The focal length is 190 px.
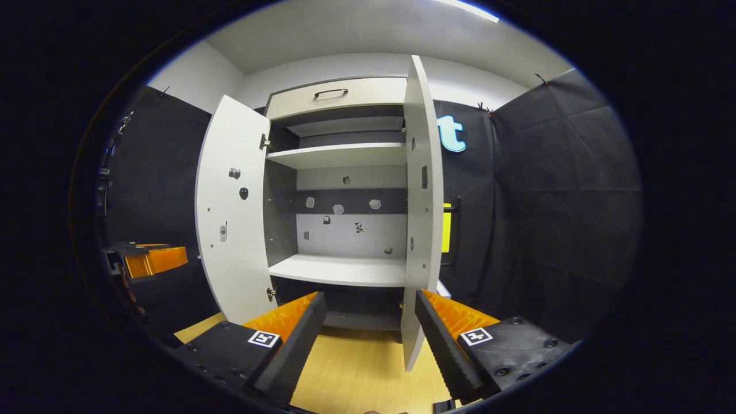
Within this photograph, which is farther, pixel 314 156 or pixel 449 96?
pixel 449 96

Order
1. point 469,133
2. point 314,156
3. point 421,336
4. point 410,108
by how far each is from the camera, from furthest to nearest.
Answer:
point 469,133 → point 314,156 → point 410,108 → point 421,336

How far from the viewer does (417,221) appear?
0.344m

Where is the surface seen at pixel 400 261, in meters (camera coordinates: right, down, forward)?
(0.122, 0.220, 0.685)

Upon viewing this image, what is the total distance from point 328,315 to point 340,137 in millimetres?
847

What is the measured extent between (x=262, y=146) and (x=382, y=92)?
449 millimetres

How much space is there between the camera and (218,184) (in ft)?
1.153

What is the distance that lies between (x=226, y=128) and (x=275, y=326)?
1.803ft

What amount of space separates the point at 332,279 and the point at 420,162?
0.452 metres

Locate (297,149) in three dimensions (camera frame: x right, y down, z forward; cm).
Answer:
(-23.9, -23.4, 55.0)

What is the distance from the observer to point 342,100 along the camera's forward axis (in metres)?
0.498

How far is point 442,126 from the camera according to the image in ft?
3.065

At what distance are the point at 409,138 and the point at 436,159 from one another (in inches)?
9.06

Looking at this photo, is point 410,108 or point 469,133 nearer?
point 410,108

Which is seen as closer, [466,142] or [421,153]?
[421,153]

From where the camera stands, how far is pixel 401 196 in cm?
74.0

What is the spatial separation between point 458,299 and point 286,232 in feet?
3.598

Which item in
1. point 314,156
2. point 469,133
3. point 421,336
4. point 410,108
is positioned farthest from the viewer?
point 469,133

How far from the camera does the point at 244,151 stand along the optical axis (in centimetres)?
43.0

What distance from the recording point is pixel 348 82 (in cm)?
49.7

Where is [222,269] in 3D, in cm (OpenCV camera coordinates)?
(-39.0, 17.6, 34.9)

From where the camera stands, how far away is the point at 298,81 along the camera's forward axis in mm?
1065

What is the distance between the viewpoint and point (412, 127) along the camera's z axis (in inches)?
13.88
